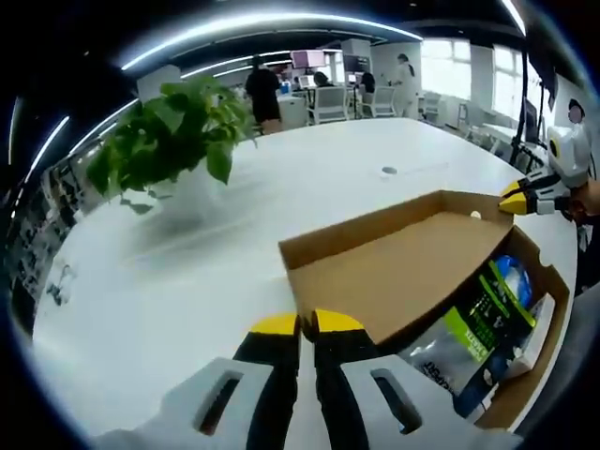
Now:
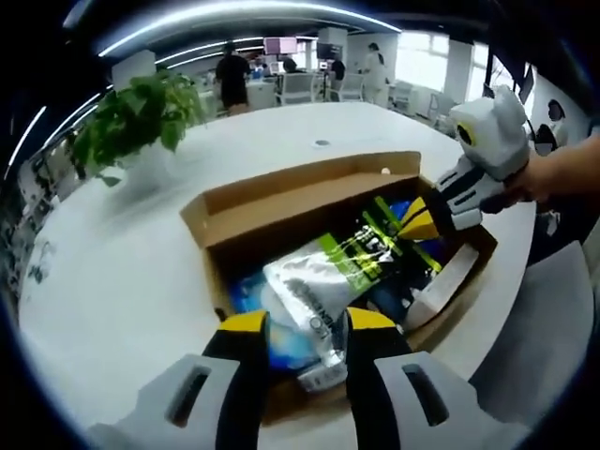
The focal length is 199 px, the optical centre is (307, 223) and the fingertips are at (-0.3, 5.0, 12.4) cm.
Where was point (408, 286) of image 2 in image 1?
[512, 346]
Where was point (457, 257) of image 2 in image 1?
[543, 310]
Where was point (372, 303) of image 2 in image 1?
[487, 370]
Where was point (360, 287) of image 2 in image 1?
[481, 358]
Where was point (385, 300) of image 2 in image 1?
[496, 364]
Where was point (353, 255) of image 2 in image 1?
[475, 327]
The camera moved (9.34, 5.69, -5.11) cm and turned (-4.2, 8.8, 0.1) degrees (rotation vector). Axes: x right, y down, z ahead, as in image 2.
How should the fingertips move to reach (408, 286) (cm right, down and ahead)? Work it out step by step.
Match in image 1: (512, 346)
Lens distortion: too large to triangulate
Estimated depth ≈ 17.5 cm
Right of the camera ≈ 10.2 cm
Down from the camera ≈ 6.4 cm
Offset = (right, down, depth) − fingertips = (10.2, 6.4, 17.5) − (-0.3, 5.0, 12.4) = (10.5, 1.4, 5.1) cm
Between the fingers? no
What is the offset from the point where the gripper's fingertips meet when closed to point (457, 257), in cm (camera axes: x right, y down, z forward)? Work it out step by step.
Match in image 1: (543, 310)
Lens distortion: too large to triangulate
Estimated depth ≈ 17.6 cm
Right of the camera ≈ 17.0 cm
Down from the camera ≈ 3.8 cm
Offset = (right, down, depth) − fingertips = (17.0, 3.8, 17.6) − (-0.3, 5.0, 12.4) = (17.3, -1.2, 5.2) cm
Between the fingers? no
